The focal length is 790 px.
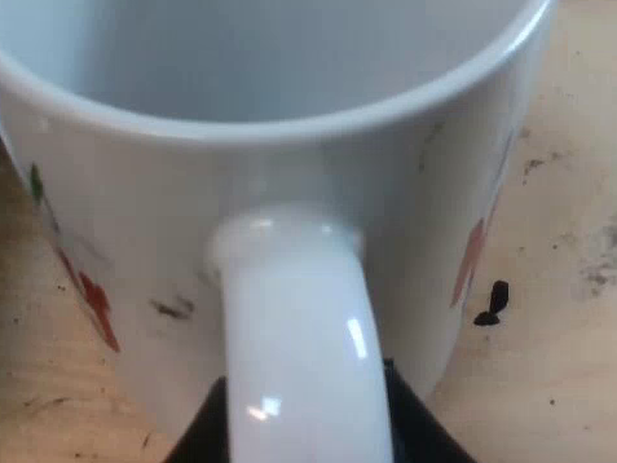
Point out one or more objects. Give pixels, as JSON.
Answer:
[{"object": "white mug", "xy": [255, 119]}]

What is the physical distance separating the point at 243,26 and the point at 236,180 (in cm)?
9.1

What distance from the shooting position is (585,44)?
0.234 metres

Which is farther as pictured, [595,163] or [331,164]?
[595,163]

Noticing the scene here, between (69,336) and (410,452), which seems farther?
(69,336)

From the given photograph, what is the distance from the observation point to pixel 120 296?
4.68 inches

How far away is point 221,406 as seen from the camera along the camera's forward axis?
0.088 m

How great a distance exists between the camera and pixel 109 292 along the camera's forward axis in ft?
0.395

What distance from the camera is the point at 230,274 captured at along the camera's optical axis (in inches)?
3.63

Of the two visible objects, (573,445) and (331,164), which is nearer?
(331,164)

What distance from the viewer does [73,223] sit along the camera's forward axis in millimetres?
107

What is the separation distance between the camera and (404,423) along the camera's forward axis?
0.085 meters

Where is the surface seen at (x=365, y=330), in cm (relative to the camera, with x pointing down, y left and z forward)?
(1.1, -0.6, 8.6)

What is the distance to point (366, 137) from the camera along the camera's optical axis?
0.096 meters

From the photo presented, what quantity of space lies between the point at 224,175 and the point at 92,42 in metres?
0.074

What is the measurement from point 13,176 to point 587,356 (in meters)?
0.161

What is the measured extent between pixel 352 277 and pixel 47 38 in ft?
0.269

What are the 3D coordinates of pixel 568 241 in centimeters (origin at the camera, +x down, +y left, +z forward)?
(0.2, -6.4, 19.7)
